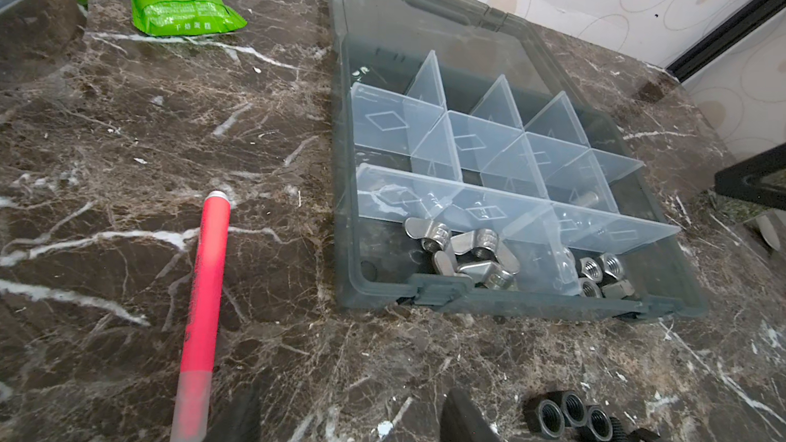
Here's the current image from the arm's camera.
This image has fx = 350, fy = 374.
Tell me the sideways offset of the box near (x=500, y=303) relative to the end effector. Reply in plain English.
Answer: The TCP must translate sideways to align with the box near (x=500, y=303), by 97 mm to the right.
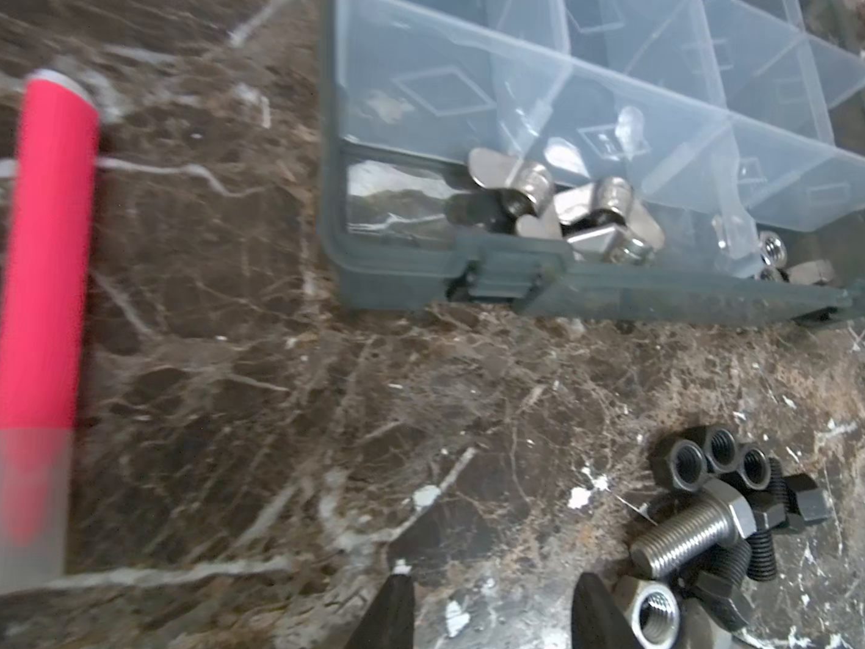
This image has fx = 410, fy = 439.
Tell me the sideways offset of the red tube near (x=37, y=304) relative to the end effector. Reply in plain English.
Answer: The TCP must translate sideways to align with the red tube near (x=37, y=304), by 118 mm to the left.
